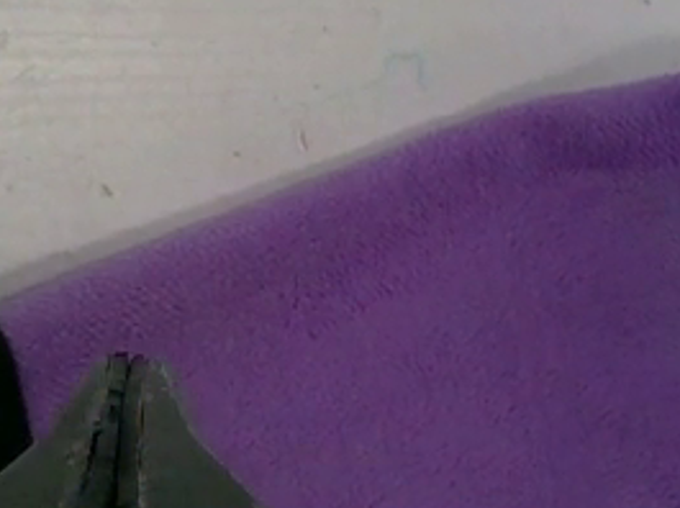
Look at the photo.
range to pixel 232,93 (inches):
8
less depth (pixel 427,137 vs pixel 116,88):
pixel 116,88
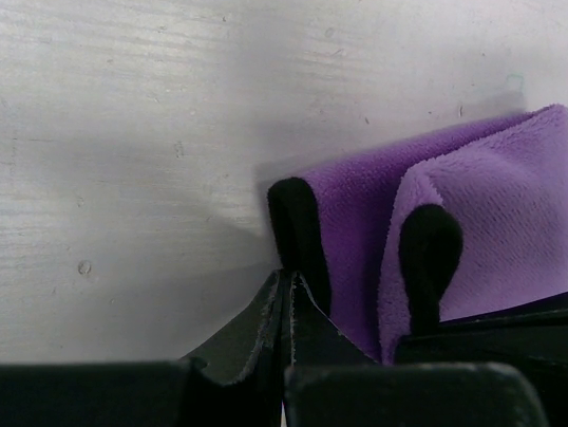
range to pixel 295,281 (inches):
5
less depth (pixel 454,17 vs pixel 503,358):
pixel 503,358
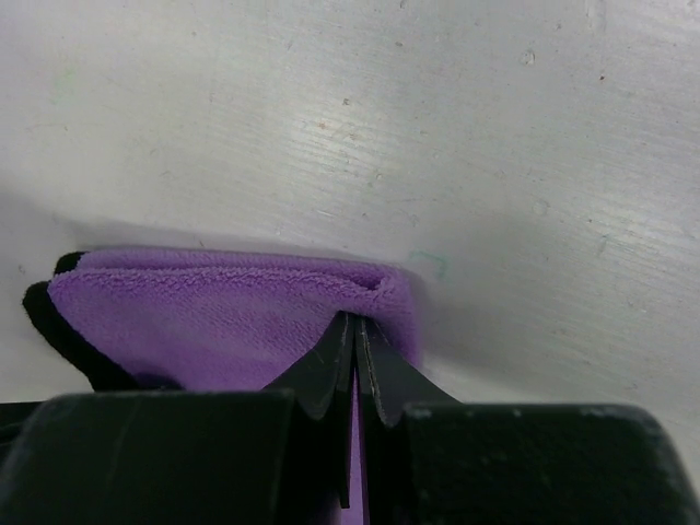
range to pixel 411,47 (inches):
4
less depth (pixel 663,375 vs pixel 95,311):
pixel 663,375
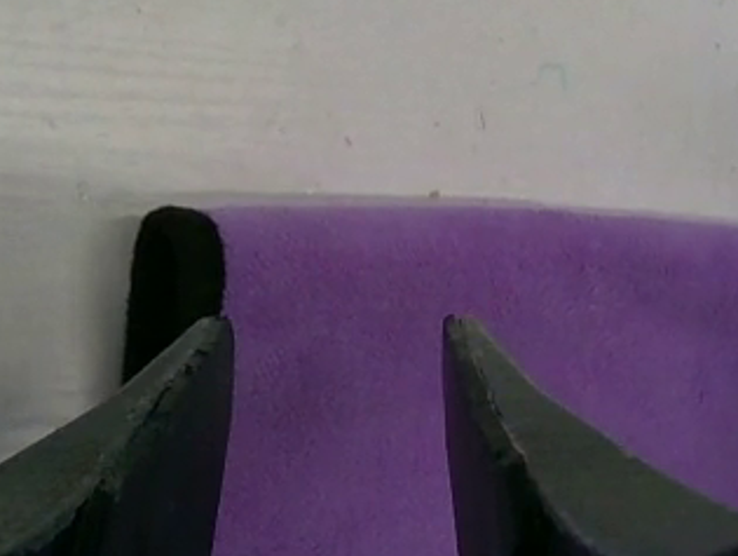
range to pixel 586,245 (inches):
11
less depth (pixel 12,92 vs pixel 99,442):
pixel 99,442
